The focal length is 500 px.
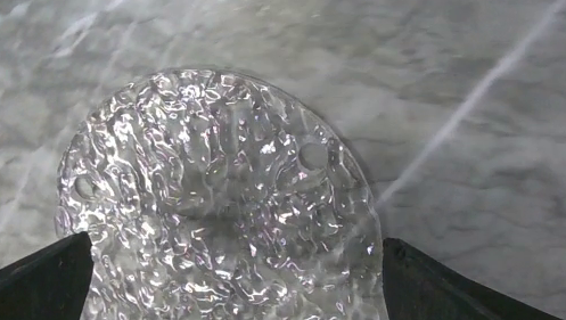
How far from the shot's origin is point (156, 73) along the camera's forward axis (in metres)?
0.157

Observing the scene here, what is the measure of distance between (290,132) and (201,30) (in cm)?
4.1

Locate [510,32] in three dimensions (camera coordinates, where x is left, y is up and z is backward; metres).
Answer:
(-0.058, 0.032, -0.131)

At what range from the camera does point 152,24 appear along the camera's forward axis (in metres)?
0.153

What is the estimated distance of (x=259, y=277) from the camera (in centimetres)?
16.6

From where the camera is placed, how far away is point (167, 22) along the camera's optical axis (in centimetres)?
15.1

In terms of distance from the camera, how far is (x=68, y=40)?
0.161 metres

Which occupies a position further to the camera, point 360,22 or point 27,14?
point 27,14

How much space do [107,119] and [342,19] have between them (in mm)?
84

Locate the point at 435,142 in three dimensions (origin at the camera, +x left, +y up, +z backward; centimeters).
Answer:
(-4.3, 0.5, -14.2)

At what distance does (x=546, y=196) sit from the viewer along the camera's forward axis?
0.457 ft

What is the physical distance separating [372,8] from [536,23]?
0.134 ft

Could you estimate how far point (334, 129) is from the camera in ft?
0.486

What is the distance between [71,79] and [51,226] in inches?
2.30

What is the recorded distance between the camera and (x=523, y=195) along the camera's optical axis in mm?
140

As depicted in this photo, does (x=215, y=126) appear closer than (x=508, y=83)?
No

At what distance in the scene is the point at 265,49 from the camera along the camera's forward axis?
14.7cm

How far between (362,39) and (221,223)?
2.88 inches

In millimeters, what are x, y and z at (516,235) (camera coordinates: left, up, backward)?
(-66, -22, -144)

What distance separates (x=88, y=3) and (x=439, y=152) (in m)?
0.117
